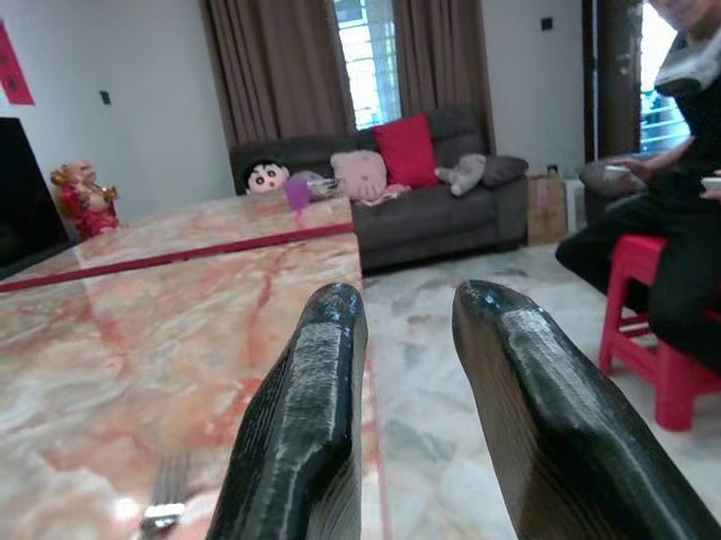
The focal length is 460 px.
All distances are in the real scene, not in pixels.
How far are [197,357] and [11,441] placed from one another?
6.72 inches

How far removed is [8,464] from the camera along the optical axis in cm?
36.7

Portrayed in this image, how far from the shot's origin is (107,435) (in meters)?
0.378

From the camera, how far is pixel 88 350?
0.567 metres

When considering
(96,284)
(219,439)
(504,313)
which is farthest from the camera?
(96,284)

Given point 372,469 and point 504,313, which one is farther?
point 372,469

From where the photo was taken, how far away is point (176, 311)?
0.648 meters

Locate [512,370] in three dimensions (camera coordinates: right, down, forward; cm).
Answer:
(2.2, 1.6, 6.6)

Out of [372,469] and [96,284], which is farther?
[96,284]

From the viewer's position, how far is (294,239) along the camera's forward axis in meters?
0.955

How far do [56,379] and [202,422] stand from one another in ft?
0.806

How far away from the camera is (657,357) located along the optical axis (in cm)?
120.2

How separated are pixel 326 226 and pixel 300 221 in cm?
12.6

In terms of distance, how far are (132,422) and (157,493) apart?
111mm

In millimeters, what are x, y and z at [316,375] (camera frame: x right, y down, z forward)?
(-7, 16, 64)

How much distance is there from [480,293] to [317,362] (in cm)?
3.8

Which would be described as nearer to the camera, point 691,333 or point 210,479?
point 210,479

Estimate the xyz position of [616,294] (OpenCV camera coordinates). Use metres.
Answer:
(0.776, 0.098, 1.379)

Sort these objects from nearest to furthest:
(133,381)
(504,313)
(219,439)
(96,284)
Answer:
(504,313) < (219,439) < (133,381) < (96,284)

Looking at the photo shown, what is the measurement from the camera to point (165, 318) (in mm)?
627

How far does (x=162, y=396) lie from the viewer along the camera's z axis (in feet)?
1.399

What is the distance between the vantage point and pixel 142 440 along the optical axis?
1.193 feet

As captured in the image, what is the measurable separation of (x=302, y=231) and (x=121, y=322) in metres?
0.468
